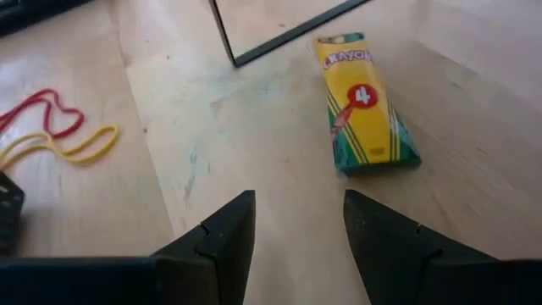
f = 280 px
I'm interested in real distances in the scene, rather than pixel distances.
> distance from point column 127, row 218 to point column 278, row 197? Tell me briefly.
I get 81 mm.
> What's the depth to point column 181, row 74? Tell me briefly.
Depth: 215 mm.
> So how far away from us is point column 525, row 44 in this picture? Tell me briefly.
The camera is 163 mm from point column 525, row 44.
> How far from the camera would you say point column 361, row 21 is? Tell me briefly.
I'd estimate 211 mm.
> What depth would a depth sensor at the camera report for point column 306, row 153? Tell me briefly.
I'd say 146 mm.
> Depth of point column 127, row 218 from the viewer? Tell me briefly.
Close to 144 mm.
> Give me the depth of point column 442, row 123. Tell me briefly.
The camera is 141 mm from point column 442, row 123.
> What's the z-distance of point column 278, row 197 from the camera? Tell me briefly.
134 mm from the camera.
